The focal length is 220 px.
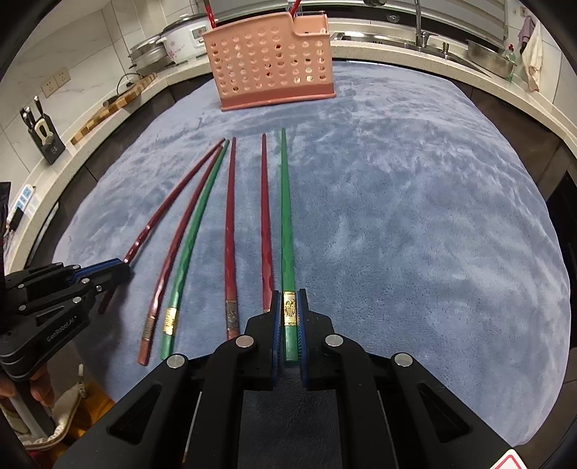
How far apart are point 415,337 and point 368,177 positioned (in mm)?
133

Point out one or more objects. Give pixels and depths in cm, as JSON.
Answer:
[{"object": "outer green chopstick", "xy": [286, 224], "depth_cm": 16.6}]

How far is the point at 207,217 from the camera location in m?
0.18

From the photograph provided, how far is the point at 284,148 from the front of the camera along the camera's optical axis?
220 millimetres

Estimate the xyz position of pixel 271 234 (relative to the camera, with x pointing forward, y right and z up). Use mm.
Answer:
(165, -14, 6)

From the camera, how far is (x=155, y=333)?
135mm

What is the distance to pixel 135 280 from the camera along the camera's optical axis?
0.16 meters

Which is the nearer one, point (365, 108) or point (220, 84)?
point (365, 108)

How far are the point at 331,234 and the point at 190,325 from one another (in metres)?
0.12

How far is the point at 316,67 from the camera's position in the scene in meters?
0.25

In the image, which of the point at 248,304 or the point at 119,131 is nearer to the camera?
the point at 248,304

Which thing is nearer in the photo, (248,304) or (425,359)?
(425,359)

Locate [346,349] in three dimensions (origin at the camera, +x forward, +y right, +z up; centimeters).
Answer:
(6.9, 1.9, -3.6)

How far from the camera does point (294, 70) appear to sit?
0.25 metres

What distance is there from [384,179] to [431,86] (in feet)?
1.16

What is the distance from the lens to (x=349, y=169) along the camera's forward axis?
188mm

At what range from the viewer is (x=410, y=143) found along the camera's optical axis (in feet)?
0.65

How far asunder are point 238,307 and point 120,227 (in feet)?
0.60
